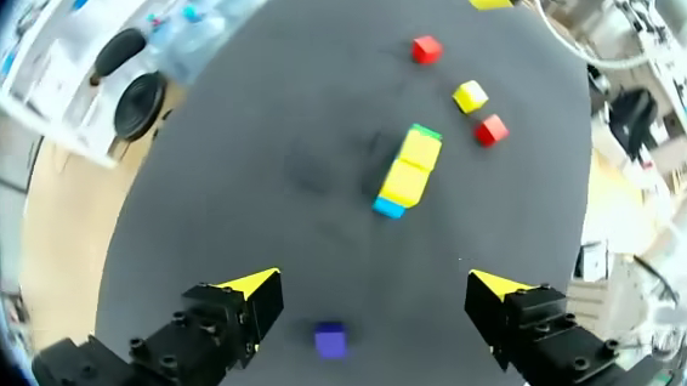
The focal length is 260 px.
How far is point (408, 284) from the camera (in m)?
0.279
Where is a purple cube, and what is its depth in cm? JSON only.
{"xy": [330, 335], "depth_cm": 22.7}
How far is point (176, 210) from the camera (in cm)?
26.2
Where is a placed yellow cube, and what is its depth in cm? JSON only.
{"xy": [419, 151], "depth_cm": 22.4}
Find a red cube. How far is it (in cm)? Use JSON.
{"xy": [492, 129], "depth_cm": 30.9}
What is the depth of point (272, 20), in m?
0.350
